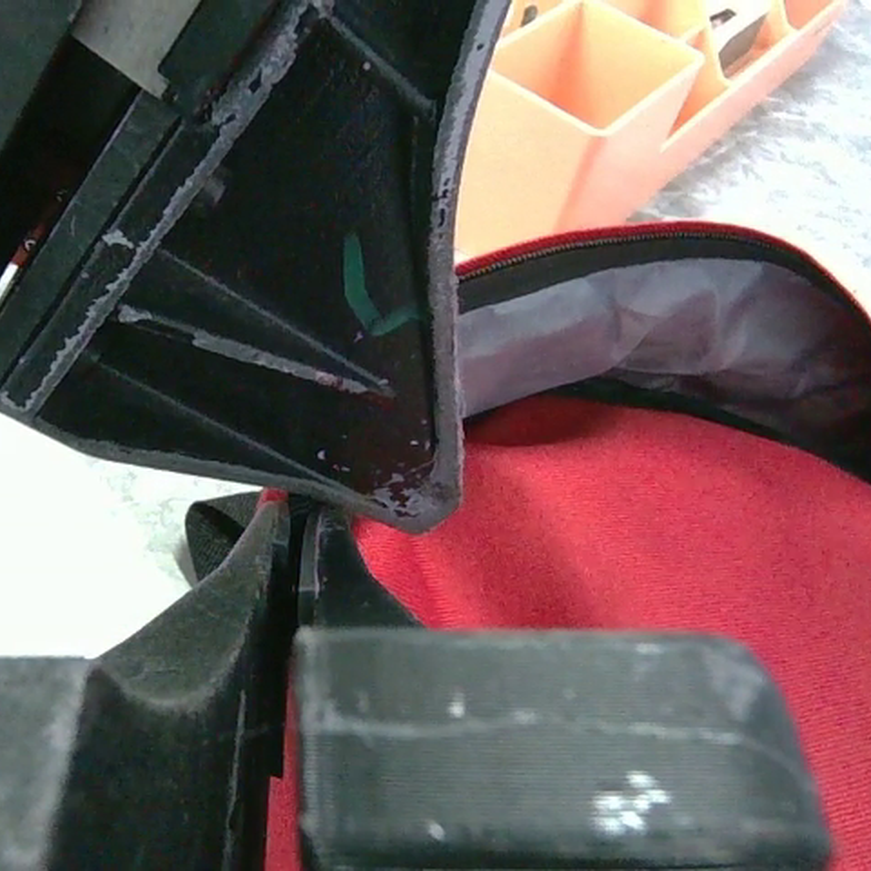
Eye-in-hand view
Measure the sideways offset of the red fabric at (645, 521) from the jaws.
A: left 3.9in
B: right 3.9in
B: right 3.9in
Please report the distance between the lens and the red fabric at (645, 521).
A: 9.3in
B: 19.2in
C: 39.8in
A: 9.3in
